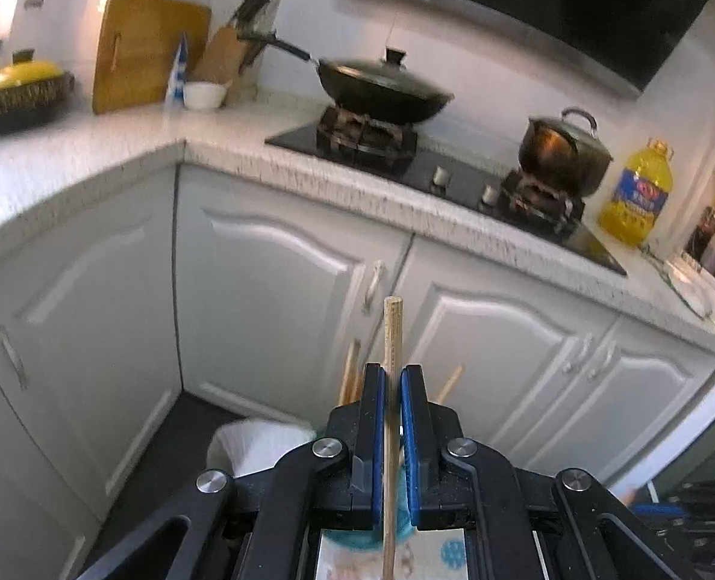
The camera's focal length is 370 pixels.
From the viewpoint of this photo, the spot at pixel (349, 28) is 0.899 m away.
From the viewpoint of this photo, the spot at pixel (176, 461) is 0.810 m away.
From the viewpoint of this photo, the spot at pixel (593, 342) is 0.645 m away.
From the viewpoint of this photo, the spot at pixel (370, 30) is 0.894 m away.
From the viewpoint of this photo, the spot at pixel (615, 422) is 0.759 m away.
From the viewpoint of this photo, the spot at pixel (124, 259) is 0.548 m away.
